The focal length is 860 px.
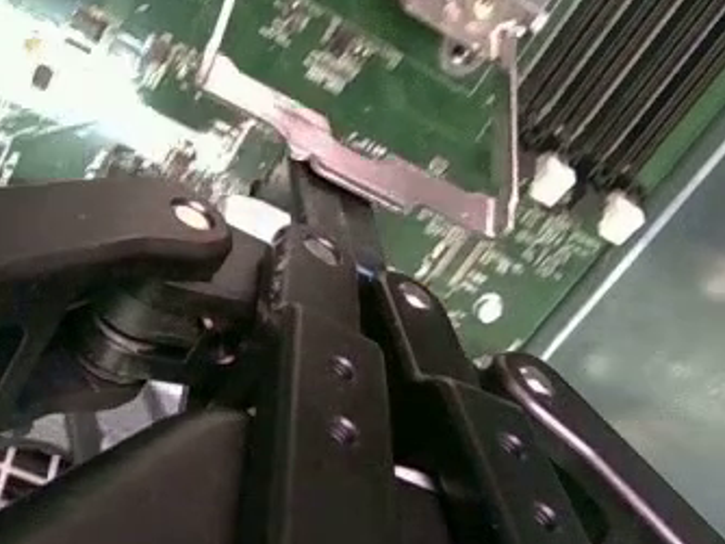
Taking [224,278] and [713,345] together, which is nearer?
[224,278]

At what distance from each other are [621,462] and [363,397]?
4.1 cm

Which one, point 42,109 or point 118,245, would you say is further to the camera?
point 42,109

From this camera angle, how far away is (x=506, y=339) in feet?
0.801

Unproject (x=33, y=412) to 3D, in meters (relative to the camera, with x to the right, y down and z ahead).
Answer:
(-0.039, 0.017, 0.098)

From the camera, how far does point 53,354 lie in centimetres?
10.5

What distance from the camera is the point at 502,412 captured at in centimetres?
10.5

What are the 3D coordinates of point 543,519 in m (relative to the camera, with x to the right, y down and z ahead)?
(0.018, 0.025, 0.090)

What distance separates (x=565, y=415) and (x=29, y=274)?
0.072m

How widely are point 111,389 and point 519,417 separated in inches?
1.97

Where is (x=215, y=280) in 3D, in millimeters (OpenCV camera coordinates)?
(-20, 1, 114)

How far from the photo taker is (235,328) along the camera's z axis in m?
0.116

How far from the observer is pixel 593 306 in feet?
0.763

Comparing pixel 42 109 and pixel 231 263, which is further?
pixel 42 109

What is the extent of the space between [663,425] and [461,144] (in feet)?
0.281

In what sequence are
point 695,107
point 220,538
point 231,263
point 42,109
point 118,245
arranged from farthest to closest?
point 695,107
point 42,109
point 231,263
point 118,245
point 220,538

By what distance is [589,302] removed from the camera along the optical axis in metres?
0.234

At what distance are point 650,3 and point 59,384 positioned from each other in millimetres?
159

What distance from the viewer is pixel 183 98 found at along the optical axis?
19.7 centimetres

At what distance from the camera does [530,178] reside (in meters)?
0.210

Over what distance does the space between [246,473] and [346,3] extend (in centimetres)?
13.7

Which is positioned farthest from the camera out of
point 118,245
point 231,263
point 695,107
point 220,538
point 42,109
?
point 695,107

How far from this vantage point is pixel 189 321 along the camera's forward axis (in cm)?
11.1
